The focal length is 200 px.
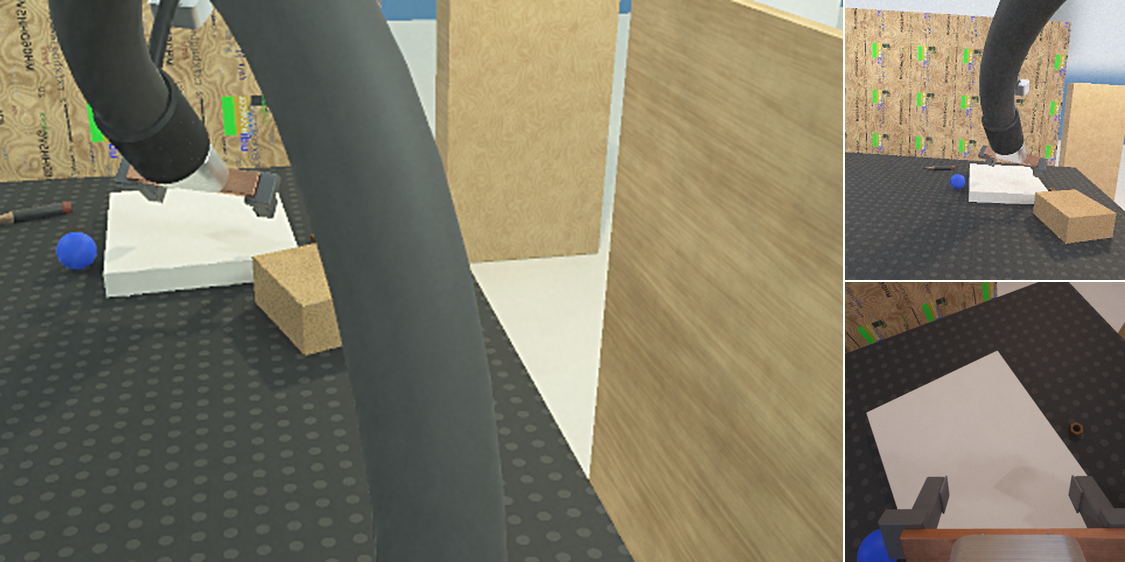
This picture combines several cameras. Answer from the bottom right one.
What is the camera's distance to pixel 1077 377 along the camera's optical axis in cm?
24.8

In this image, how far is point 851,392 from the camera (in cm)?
27.1

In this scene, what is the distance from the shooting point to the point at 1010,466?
0.192 m

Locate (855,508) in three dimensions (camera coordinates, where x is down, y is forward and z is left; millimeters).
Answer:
(89, 215, 131)

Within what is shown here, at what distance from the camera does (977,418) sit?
215mm

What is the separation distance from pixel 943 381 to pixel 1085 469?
18.1cm

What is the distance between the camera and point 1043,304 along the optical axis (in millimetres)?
301

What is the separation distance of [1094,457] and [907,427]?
19.9 cm

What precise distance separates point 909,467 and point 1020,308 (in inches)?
10.51

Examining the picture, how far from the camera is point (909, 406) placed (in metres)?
0.228

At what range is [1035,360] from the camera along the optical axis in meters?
0.263

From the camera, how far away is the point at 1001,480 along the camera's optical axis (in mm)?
188

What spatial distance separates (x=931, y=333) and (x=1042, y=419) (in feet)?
0.676

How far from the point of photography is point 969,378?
0.235 m

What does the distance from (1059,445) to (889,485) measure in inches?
7.09

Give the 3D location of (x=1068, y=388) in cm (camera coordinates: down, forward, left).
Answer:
(-4.0, 24.3, -10.1)

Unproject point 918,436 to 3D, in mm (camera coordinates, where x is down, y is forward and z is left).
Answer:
(15, 214, 68)
